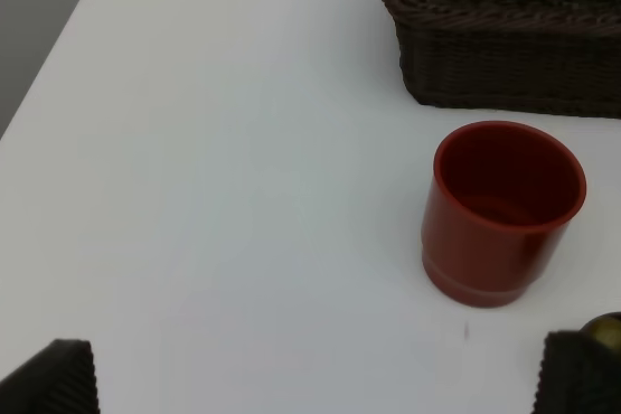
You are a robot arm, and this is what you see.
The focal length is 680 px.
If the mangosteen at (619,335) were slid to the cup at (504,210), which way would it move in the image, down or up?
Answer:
up
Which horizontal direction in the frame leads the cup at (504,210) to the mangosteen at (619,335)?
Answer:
right
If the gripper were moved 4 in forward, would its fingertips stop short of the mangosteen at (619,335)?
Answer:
yes
